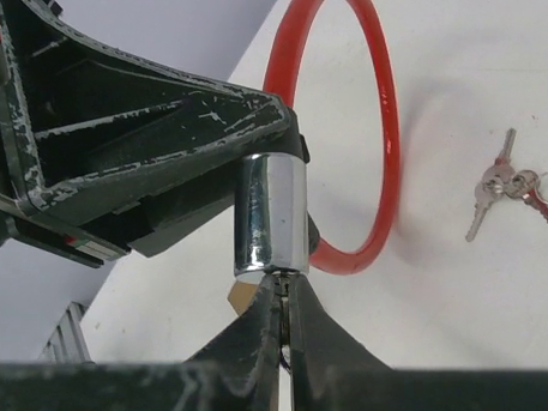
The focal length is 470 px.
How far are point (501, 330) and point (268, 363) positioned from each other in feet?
0.686

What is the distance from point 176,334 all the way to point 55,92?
1.150 ft

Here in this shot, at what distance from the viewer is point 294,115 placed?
6.43 inches

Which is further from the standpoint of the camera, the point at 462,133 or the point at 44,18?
the point at 462,133

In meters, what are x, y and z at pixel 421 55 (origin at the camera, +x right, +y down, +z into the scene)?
(0.126, -0.128, 0.400)

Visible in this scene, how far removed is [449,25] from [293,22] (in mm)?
255

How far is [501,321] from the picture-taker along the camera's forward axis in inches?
9.63

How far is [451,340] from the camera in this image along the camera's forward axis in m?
0.260

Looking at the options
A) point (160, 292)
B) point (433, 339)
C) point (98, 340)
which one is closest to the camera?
point (433, 339)

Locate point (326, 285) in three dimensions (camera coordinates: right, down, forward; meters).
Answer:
(0.040, 0.061, 0.353)

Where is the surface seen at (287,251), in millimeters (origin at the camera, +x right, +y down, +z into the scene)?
(4, 14, 145)

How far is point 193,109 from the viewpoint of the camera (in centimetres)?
16.0

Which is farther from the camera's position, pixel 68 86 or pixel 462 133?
pixel 462 133

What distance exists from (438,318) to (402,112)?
0.182m

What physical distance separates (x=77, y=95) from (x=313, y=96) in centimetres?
35.5

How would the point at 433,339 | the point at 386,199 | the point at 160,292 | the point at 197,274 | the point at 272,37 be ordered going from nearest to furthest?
the point at 433,339 < the point at 386,199 < the point at 197,274 < the point at 160,292 < the point at 272,37

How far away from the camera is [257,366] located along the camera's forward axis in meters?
0.076

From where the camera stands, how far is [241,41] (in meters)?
0.781

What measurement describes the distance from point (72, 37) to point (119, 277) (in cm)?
52.6

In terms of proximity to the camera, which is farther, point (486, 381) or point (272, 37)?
point (272, 37)

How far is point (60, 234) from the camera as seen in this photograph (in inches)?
6.56

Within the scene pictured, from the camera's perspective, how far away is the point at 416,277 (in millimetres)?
298

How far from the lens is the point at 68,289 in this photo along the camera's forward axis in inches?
29.45
